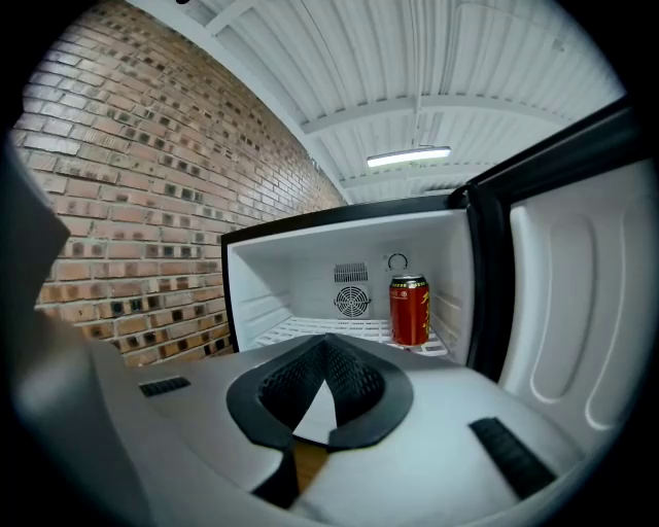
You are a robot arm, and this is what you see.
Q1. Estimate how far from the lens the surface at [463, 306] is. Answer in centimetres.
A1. About 15.1 cm

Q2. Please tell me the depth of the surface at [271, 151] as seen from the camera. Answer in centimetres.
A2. About 93.7 cm

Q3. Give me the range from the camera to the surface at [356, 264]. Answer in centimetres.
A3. About 38.5 cm

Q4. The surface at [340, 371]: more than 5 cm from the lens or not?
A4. Yes

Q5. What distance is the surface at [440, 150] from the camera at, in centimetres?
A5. About 137.5 cm

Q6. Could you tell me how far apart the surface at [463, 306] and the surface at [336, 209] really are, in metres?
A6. About 0.202 m

